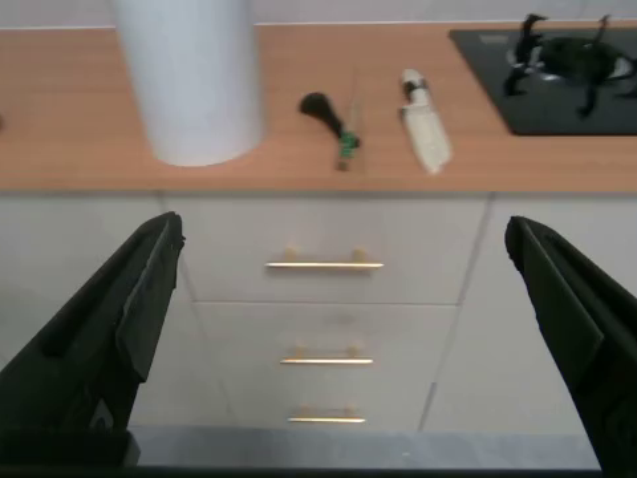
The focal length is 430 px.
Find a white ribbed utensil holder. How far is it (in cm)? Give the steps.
Location: (190, 76)
Edge pixels: (133, 85), (257, 73)
Span in the image = sqrt((257 - 133)^2 + (85 - 73)^2) = 125 px
Actual span: about 12.9 cm
Distance = focal length * actual span / span in the image = 430 * 12.9 / 125 = 44.4 cm
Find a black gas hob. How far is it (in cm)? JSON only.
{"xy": [609, 67], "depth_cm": 62.7}
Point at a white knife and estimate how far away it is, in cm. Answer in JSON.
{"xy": [424, 121], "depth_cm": 53.0}
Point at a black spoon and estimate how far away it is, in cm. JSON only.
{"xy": [323, 110], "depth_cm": 54.5}
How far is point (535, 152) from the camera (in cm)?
50.0
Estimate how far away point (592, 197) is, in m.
0.483
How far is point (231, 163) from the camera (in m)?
0.482
